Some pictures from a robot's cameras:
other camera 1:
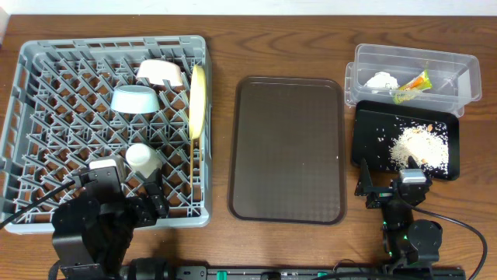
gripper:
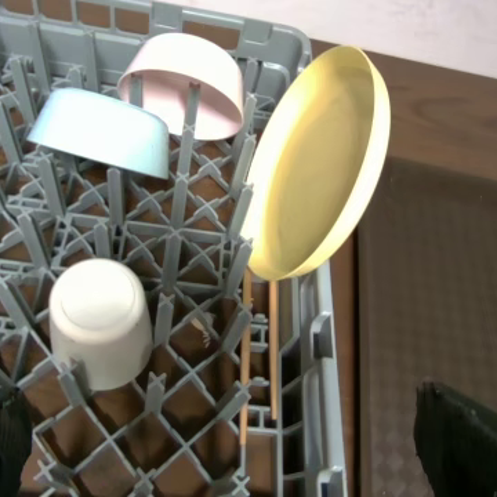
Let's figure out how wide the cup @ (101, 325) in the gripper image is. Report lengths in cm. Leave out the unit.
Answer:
6.0
